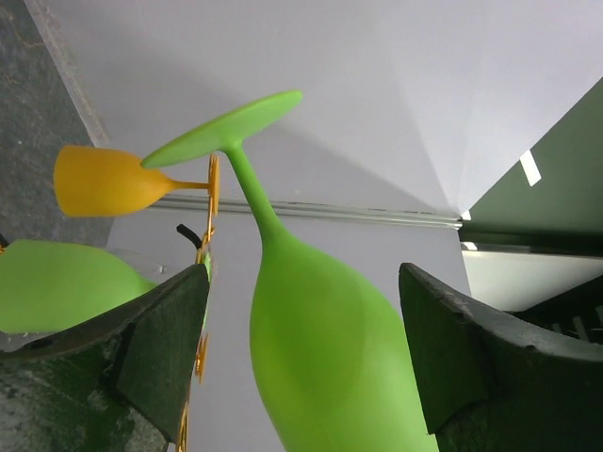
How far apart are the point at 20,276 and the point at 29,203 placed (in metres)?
0.316

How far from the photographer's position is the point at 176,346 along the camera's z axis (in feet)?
0.371

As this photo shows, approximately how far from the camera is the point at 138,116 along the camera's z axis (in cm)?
71.1

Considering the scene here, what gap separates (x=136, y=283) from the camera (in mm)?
340

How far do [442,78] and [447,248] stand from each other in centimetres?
53.7

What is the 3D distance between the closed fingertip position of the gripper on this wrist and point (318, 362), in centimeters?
4.0

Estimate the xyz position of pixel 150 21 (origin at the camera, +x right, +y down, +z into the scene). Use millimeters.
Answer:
(-234, -305, 543)

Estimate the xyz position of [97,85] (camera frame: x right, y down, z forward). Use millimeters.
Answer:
(-371, -248, 644)

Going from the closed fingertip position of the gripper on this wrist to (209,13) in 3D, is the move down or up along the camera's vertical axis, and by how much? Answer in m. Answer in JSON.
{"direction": "up", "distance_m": 0.331}

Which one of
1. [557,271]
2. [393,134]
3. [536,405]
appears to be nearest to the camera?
[536,405]

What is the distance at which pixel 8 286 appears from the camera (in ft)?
0.971

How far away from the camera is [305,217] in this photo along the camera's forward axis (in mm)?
1021

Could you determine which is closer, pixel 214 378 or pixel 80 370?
pixel 80 370

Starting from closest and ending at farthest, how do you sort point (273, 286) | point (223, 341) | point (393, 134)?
point (273, 286) → point (393, 134) → point (223, 341)

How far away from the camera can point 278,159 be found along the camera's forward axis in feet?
2.740

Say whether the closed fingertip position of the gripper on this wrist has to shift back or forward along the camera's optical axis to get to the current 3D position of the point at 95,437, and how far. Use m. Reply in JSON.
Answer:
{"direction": "back", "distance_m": 0.078}

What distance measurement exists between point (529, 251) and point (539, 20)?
1168 mm

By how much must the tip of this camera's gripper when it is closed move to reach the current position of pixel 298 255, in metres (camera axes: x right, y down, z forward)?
(-0.002, -0.005, 0.021)

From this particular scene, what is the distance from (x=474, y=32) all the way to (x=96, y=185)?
0.585 meters

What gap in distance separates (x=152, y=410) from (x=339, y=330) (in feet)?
0.265

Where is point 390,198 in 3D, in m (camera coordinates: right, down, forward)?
(0.223, -0.073, 0.988)

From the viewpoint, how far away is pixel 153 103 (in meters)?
0.683

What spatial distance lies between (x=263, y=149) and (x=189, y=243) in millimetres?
322

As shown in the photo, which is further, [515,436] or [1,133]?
[1,133]

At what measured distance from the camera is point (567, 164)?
3.871ft

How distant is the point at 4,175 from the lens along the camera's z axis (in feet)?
1.605

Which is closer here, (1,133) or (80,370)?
(80,370)
